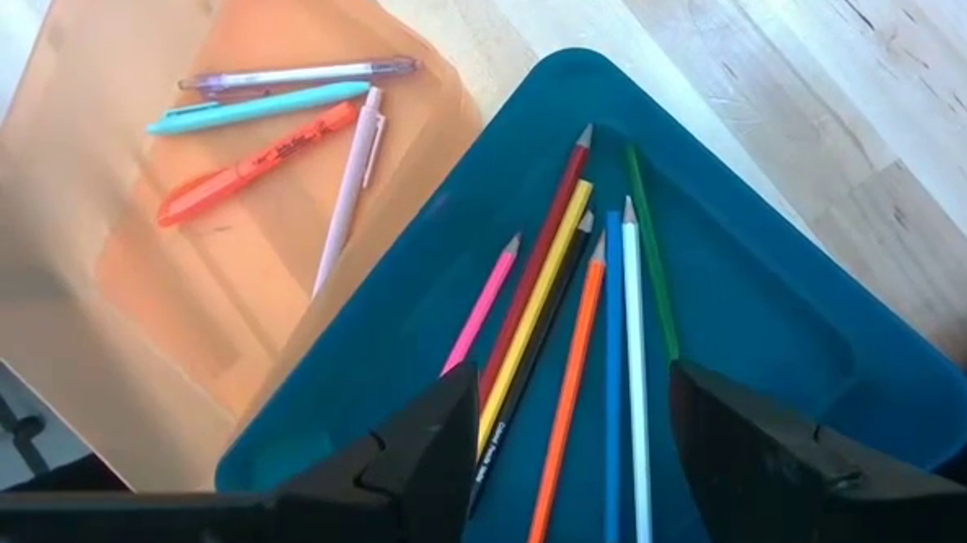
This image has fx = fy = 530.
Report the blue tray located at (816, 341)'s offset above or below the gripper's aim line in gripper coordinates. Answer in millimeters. Down: 48 mm.
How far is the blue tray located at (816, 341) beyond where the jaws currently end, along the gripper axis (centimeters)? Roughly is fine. 11 cm.
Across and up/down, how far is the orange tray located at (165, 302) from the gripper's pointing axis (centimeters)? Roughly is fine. Left: 23 cm, down: 7 cm.
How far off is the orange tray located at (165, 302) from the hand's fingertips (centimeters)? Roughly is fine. 31 cm.
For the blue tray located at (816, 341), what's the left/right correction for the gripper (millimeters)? Right: 119 mm.
